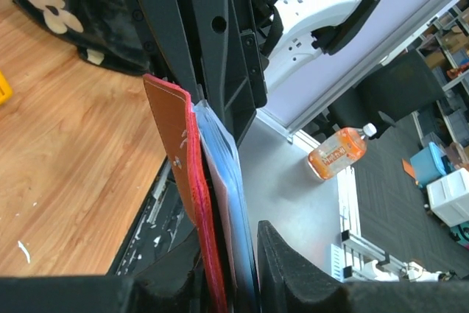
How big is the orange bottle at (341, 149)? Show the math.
Real span: about 20.1 cm
Edge pixels: (314, 170), (373, 126)
Span in the image = sqrt((373 - 314)^2 + (170 - 126)^2) = 74 px
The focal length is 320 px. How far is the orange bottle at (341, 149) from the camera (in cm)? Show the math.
Distance = focal length * real span / span in the image = 320 * 20.1 / 74 = 86.9 cm
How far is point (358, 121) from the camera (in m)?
2.380
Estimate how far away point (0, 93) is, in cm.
47.5
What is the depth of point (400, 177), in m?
3.558
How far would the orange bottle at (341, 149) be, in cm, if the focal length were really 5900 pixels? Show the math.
Distance = focal length * real span / span in the image = 5900 * 20.1 / 74 = 1602.6 cm
